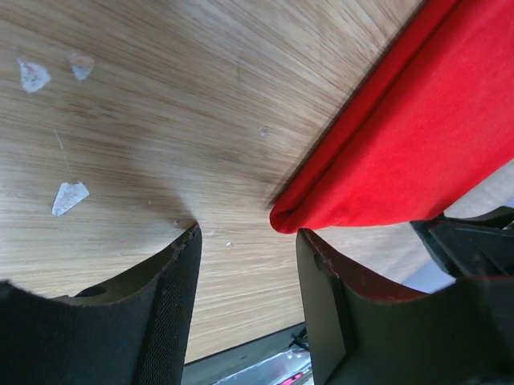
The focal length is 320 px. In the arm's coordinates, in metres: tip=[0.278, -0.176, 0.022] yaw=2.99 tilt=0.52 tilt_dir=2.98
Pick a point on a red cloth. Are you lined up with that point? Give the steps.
Red cloth: at (426, 130)
Where the gripper would land: (237, 213)
Error right in the picture ≈ 0.106 m
Error up in the picture ≈ 0.020 m
Picture right, in the arm's axes = (cos(yaw), sin(yaw)) = (cos(2.99), sin(2.99)) = (-0.989, 0.151)
Picture up, in the arm's axes = (-sin(yaw), cos(yaw)) = (-0.151, -0.989)
Move = error right * picture right + error up * picture up = 0.106 * (-0.989, 0.151) + 0.020 * (-0.151, -0.989) = (-0.108, -0.004) m
New position = tip + move = (0.278, -0.176) + (-0.108, -0.004) = (0.170, -0.180) m
Distance to move = sqrt((-0.108)^2 + (-0.004)^2) = 0.108 m
Lined up (within 0.02 m)? 0.108 >= 0.02, so no
